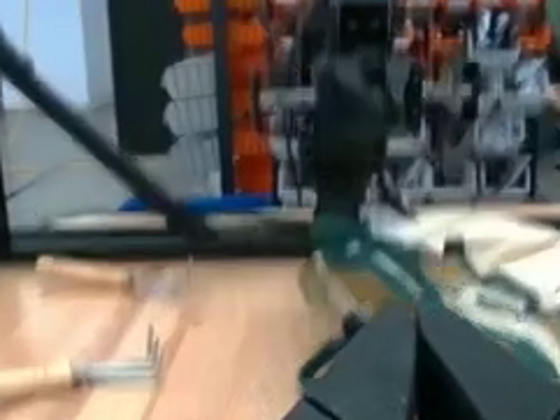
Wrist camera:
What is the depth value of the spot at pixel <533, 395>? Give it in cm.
7.3 cm
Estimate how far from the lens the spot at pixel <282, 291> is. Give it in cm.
68.3 cm
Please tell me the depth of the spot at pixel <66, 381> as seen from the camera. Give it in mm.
522 mm
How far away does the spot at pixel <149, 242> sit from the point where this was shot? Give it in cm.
77.8 cm
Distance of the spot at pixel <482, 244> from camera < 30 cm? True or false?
false
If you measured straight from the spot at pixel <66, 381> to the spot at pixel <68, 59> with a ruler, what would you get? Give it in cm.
506.0 cm
